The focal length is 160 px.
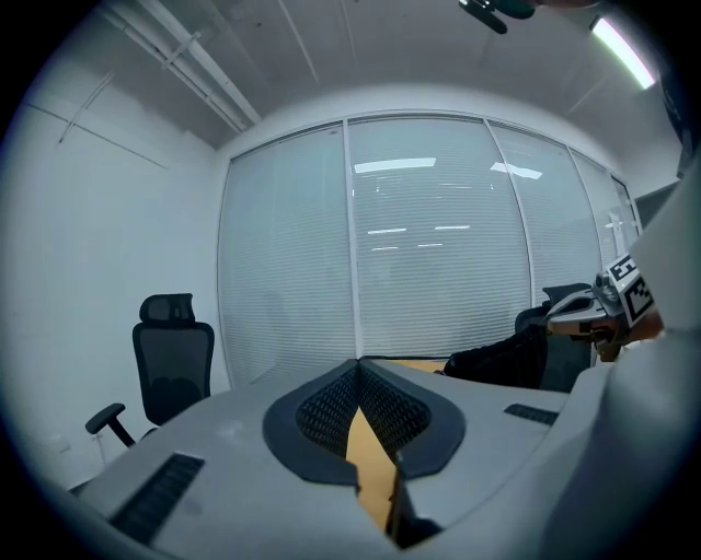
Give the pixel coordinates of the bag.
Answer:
(498, 360)

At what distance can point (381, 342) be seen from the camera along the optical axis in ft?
2.811

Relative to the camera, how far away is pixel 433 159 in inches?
32.32

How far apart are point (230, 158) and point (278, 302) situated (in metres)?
1.357

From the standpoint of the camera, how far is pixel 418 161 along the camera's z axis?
838 millimetres

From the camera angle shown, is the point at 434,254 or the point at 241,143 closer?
the point at 434,254

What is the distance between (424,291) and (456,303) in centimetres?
18.8

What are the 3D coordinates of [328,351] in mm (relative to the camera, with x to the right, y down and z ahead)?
(-140, 416, 901)

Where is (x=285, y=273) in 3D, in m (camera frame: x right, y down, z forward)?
(-0.404, -0.035, 0.953)

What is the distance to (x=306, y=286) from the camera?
36.64 inches

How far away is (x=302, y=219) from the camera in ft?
3.102

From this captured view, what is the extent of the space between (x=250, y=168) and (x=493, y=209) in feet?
5.631

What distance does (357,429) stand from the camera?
1.231 feet

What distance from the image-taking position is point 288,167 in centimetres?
97.6

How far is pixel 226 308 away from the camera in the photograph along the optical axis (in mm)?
1026

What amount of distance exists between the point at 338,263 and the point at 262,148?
1179 mm

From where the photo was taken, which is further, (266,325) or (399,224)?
(266,325)
